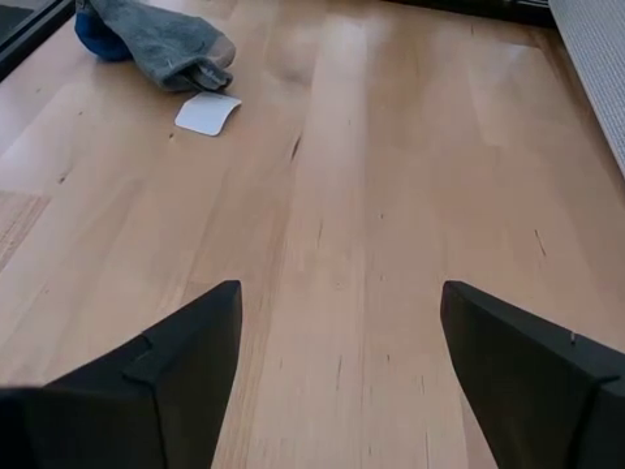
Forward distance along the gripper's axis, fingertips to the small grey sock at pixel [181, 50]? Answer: 25.5 cm along the approach axis.
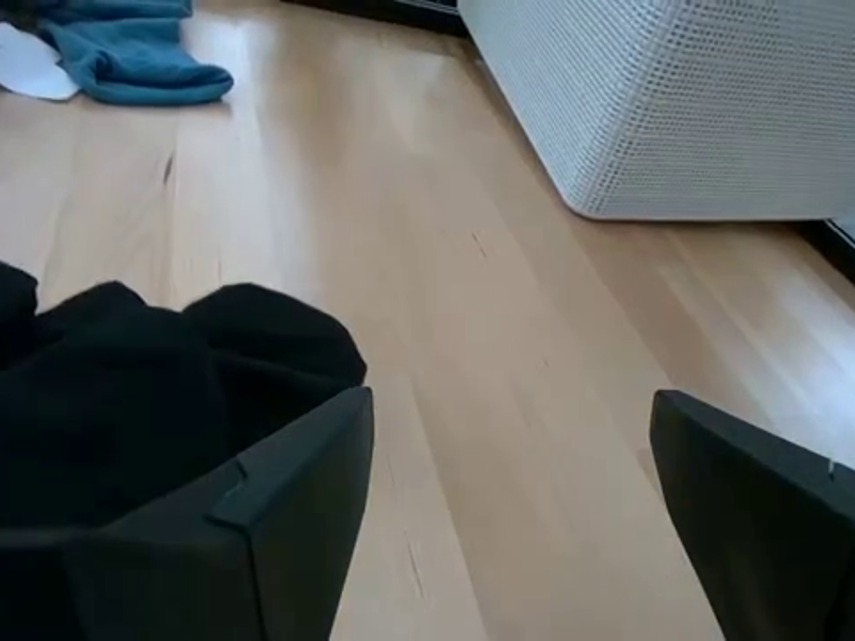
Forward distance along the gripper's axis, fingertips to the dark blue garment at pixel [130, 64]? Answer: 29.0 cm along the approach axis.
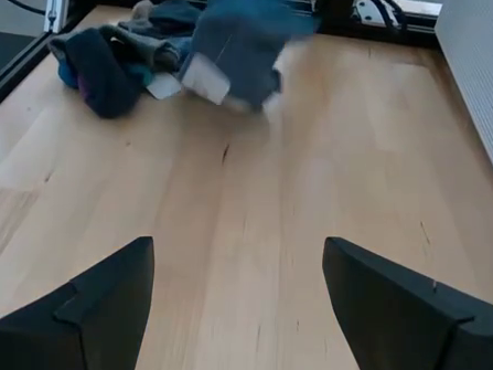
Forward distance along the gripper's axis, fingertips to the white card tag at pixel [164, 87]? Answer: 31.3 cm along the approach axis.
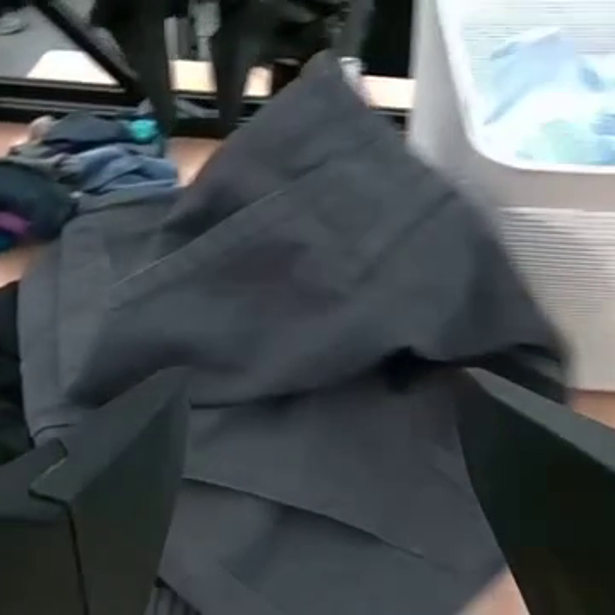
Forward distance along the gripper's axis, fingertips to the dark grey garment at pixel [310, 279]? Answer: 16.7 cm along the approach axis.
